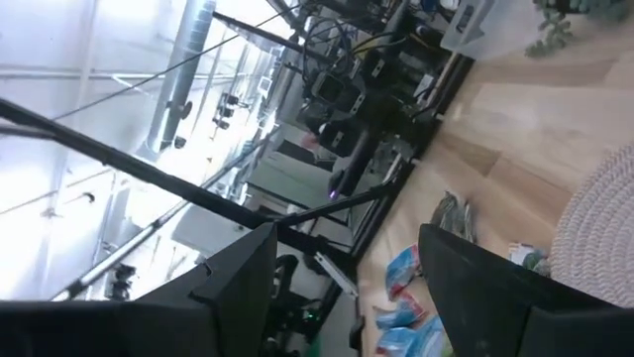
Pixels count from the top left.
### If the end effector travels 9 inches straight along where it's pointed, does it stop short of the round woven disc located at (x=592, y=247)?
No

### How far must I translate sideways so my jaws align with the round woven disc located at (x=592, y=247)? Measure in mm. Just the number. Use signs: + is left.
-193

